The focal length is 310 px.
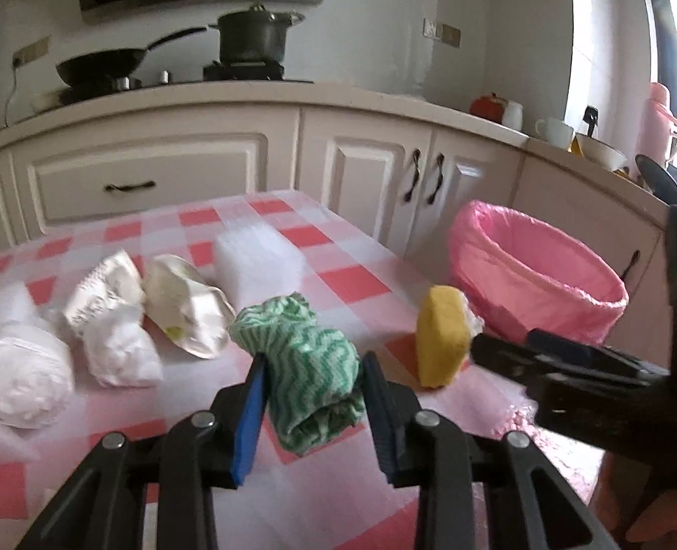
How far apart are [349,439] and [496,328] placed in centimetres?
18.9

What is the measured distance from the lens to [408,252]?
2.584 ft

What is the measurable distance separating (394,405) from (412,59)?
1298 millimetres

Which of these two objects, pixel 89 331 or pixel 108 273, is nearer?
pixel 89 331

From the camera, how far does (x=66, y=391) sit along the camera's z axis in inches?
4.19

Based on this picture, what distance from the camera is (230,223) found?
1.293ft

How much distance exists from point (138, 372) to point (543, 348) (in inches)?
10.88

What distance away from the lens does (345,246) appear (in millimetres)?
381

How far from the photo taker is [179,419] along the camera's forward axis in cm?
15.6

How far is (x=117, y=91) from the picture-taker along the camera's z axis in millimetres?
450

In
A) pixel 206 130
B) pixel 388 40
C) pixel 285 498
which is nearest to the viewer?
pixel 285 498

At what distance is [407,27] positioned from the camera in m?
0.900

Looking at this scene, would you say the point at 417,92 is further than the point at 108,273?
Yes

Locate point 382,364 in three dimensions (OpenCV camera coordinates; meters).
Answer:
(0.034, 0.067, 0.224)

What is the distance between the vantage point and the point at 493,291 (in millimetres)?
273

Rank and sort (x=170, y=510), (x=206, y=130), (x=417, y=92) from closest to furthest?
(x=170, y=510) < (x=206, y=130) < (x=417, y=92)

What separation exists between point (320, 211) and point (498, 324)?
308 mm

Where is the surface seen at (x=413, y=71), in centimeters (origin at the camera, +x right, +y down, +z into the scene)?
(31.4, -80.9, 101.5)

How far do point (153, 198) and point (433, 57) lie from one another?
115.0 cm

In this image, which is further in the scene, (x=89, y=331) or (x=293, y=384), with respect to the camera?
(x=89, y=331)

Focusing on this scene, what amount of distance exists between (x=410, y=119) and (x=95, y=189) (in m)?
0.710

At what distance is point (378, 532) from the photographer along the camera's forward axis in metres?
0.118

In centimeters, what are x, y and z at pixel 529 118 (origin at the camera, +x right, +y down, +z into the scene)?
(69.0, -55.7, 84.0)
